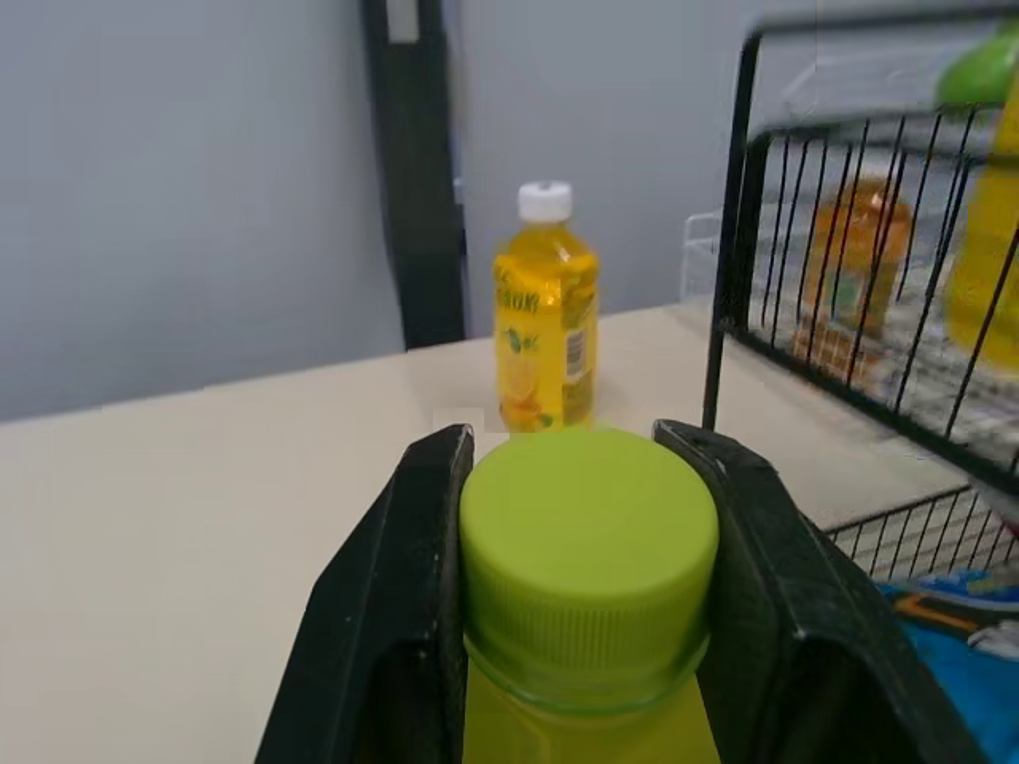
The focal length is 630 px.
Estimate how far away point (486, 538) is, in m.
0.070
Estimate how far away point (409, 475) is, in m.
0.076
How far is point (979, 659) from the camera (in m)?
0.164
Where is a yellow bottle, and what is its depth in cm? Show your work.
Location: (545, 311)
Edges: (495, 307), (597, 307)
Span in the image = 597 − 495 = 102 px
Real span ≈ 6.2 cm
Distance from the camera = focal length × real span ÷ span in the image = 630 × 6.2 ÷ 102 = 38.3 cm
